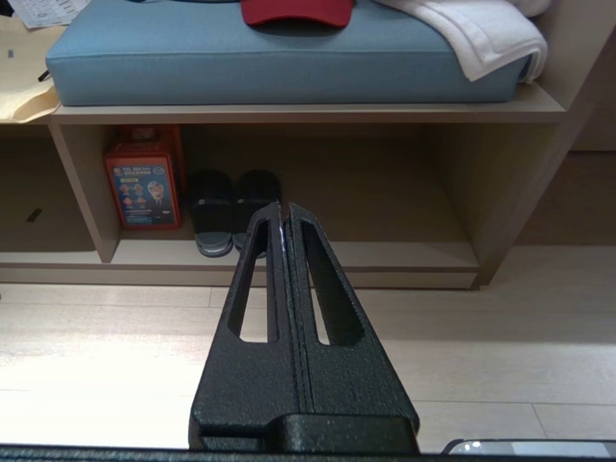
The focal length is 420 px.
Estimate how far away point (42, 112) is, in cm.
64.7
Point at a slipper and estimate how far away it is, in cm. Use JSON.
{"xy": [209, 183], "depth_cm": 101.7}
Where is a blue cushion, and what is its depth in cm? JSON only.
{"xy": [160, 52], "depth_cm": 61.1}
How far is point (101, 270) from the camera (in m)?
0.912
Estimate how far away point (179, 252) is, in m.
0.913
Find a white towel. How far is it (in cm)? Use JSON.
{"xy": [491, 34], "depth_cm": 58.1}
